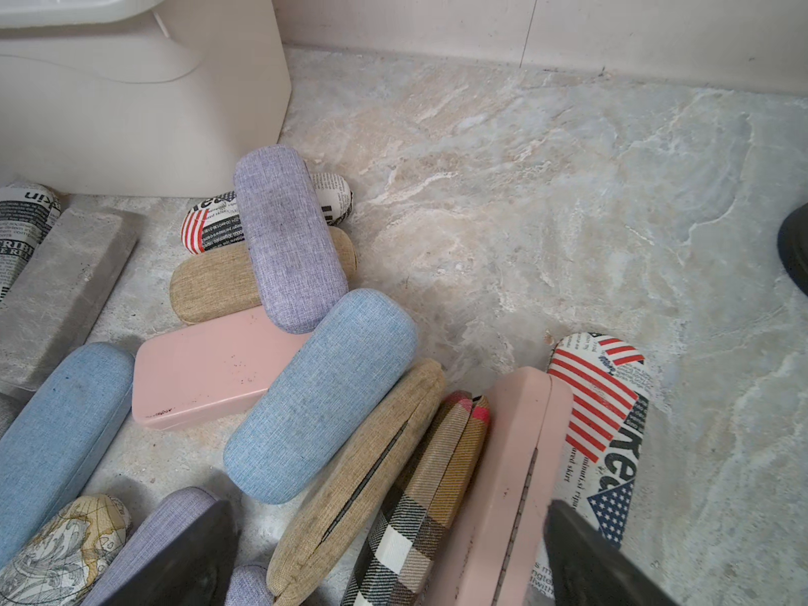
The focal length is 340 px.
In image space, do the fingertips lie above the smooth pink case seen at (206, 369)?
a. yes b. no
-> b
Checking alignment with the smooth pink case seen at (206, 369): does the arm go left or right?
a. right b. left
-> b
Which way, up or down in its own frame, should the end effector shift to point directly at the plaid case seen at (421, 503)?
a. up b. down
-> b
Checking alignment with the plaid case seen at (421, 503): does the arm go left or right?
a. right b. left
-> a
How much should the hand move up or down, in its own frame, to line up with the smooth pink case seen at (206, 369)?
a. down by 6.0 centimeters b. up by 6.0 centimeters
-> a
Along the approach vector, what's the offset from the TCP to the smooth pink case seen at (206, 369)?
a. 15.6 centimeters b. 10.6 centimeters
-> a
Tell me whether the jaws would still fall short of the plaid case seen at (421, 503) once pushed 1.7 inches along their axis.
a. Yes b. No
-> a
